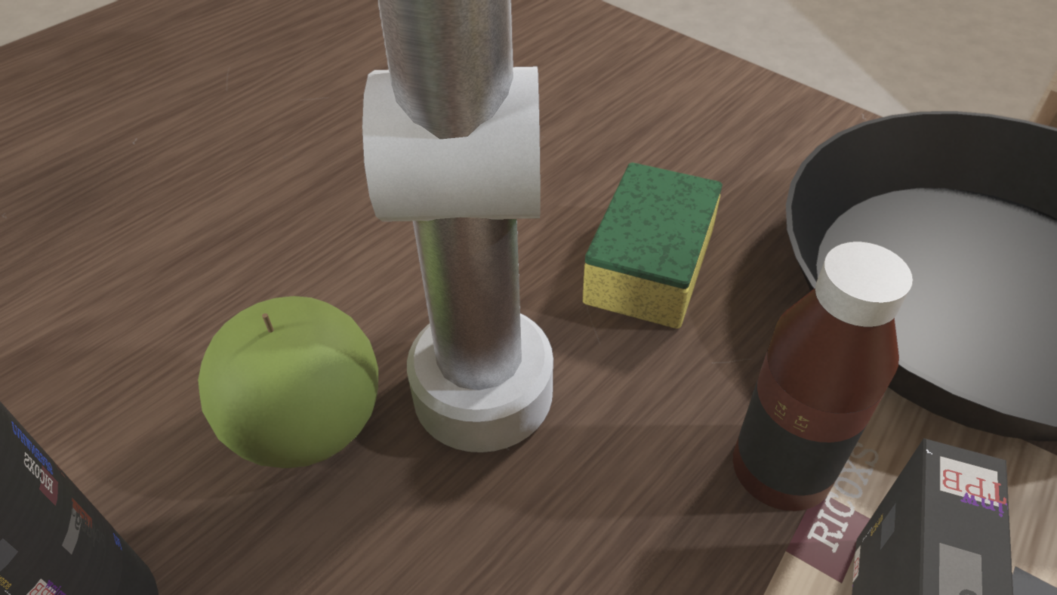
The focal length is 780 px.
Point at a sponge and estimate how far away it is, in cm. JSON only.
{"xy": [651, 245], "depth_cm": 43.0}
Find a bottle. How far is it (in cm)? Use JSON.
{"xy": [822, 378], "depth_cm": 29.6}
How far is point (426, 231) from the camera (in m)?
0.304
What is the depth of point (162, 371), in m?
0.426
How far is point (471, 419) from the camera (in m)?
0.365
